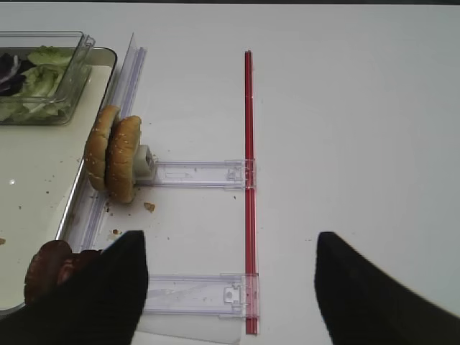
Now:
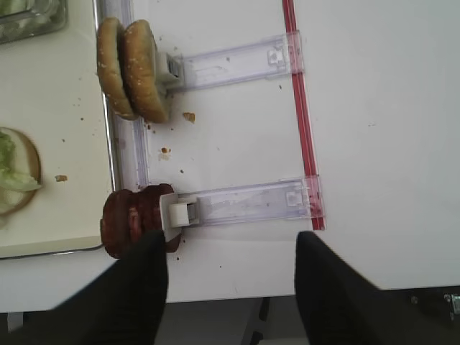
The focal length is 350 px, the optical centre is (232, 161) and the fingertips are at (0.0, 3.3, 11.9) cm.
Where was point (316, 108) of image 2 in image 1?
[262, 219]
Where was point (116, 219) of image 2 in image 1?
[50, 261]
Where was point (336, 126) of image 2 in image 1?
[277, 236]
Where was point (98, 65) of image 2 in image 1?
[92, 130]
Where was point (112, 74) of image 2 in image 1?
[101, 137]
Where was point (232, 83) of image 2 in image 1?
[194, 187]
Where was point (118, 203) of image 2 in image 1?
[58, 248]
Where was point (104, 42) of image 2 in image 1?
[104, 114]
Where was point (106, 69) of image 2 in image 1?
[98, 132]
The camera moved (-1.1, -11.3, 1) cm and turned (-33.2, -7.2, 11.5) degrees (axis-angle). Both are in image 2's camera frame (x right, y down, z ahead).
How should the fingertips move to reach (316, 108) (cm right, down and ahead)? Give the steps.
In image 1: (262, 219)
Lens distortion: small
With the camera's turn undone = (262, 219) rotated by (33.2, 7.2, -11.5) degrees = (302, -6)
Shift in y = -6 - 108 = -114 px
Pixels from centre = -6 - 161 = -167 px
Depth = (focal length * move down - pixels from centre * move ahead) / shift = (350 * (-11.3) - (-167) * 1) / (-114) = (-3955 - (-167)) / (-114) = -3788 / (-114) = 33.2 cm
Right of the camera = (x - centre x) * depth / focal length = (316 - 232) * 33.2 / 350 = 8.0 cm
Down from the camera = (y - centre y) * depth / focal length = (108 - 161) * 33.2 / 350 = -5.0 cm
Offset = (right, down, depth) - fingertips = (8.0, -5.0, 33.2) - (0.0, 3.3, 11.9) = (8.0, -8.3, 21.3) cm
Would the fingertips close on that exact spot? no
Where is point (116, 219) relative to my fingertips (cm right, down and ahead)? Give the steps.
In image 1: (50, 261)
Lens distortion: small
With the camera's turn undone = (50, 261) rotated by (33.2, 7.2, -11.5) degrees = (108, 82)
Shift in y = 82 - 219 = -137 px
Pixels from centre = 82 - 161 = -79 px
Depth = (focal length * move down - pixels from centre * move ahead) / shift = (350 * (-11.3) - (-79) * 1) / (-137) = (-3955 - (-79)) / (-137) = -3876 / (-137) = 28.3 cm
Right of the camera = (x - centre x) * depth / focal length = (116 - 232) * 28.3 / 350 = -9.4 cm
Down from the camera = (y - centre y) * depth / focal length = (219 - 161) * 28.3 / 350 = 4.7 cm
Offset = (right, down, depth) - fingertips = (-9.4, 4.7, 28.3) - (0.0, 3.3, 11.9) = (-9.4, 1.4, 16.4) cm
Would the fingertips close on that exact spot? no
